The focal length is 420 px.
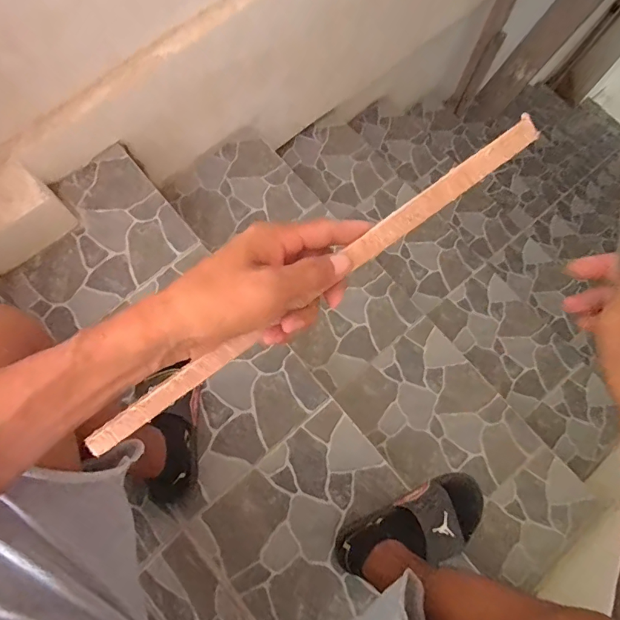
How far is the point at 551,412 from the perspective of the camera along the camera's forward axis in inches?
44.44

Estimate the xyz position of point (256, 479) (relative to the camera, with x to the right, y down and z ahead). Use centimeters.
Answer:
(-9.3, 29.4, 72.8)

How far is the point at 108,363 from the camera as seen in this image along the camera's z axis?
24.6cm

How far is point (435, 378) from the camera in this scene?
3.181ft

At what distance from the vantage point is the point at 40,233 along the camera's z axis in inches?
30.74

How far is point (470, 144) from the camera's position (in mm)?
1695

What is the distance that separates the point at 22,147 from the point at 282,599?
892 millimetres

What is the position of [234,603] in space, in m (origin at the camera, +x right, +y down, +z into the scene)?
(-0.118, 0.454, 0.652)

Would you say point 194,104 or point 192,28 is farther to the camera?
point 194,104

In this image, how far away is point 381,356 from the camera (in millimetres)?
983

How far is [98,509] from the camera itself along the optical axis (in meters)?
0.37

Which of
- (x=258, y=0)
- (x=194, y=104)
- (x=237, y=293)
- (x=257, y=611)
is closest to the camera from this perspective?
(x=237, y=293)

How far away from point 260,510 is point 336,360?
1.229ft

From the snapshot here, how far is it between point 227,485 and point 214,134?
813 millimetres

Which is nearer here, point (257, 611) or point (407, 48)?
point (257, 611)

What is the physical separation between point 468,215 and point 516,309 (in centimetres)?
43.6

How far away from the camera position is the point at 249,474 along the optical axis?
28.76 inches

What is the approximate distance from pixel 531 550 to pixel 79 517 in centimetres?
90.5

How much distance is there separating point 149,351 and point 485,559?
3.133 ft

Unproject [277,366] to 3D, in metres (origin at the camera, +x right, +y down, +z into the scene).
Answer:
(-0.059, 0.103, 0.769)

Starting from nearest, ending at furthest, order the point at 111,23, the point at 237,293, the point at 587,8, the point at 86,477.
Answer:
the point at 237,293
the point at 86,477
the point at 111,23
the point at 587,8

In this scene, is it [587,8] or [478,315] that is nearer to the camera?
[478,315]

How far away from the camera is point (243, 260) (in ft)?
0.83
